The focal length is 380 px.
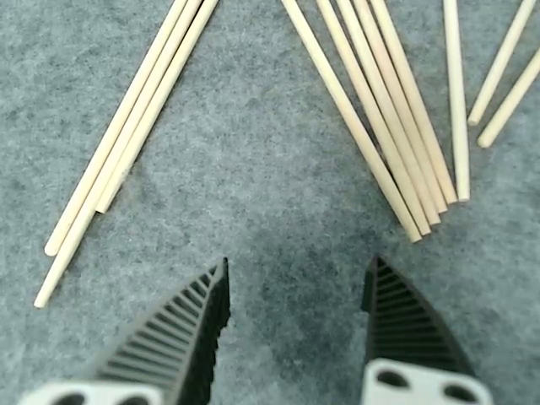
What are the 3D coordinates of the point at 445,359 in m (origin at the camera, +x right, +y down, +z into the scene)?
(0.036, 0.031, 0.075)

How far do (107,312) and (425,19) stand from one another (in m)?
0.18

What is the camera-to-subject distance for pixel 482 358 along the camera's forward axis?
0.457 ft

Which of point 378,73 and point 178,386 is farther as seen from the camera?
point 378,73

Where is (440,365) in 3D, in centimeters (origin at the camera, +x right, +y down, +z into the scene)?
(3.4, 3.2, 7.4)

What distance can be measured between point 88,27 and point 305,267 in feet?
0.48

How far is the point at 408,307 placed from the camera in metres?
0.09

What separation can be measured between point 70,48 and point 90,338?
12.9 centimetres

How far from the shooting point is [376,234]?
5.93 inches

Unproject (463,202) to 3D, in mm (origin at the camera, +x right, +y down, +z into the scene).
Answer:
(80, 2, 152)

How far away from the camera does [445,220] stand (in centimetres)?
15.1

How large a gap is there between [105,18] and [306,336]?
0.17 m

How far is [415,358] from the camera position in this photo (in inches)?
2.98

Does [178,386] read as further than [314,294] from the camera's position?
No

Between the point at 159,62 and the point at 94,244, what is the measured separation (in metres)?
0.08

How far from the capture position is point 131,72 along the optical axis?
0.17 meters

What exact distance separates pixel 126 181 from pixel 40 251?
0.04 metres

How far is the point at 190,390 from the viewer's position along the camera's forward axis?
82 millimetres

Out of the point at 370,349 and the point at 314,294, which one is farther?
the point at 314,294

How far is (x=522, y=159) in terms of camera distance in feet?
0.51

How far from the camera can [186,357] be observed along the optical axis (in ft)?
0.28
